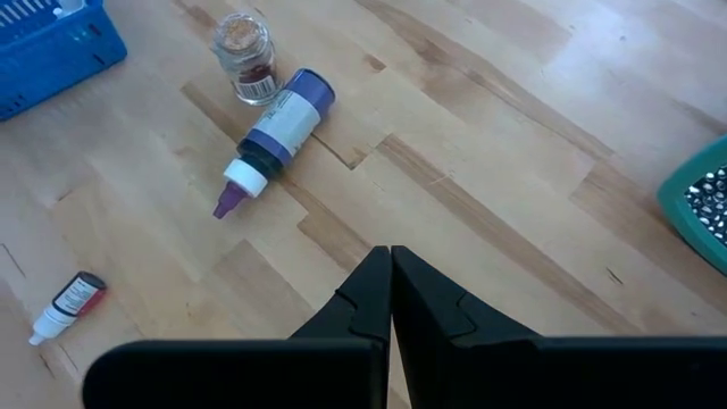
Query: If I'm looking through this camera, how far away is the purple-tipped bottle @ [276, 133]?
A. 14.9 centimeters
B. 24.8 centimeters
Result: B. 24.8 centimeters
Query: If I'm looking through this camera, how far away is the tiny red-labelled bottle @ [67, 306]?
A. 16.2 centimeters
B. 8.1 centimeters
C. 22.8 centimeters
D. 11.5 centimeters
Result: C. 22.8 centimeters
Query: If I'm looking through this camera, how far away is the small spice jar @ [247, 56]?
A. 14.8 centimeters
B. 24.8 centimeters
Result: B. 24.8 centimeters
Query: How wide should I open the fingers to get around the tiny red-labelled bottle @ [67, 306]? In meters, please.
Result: 0.019 meters.
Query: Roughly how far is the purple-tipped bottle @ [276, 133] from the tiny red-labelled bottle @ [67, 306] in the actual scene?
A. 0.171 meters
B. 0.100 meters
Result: A. 0.171 meters
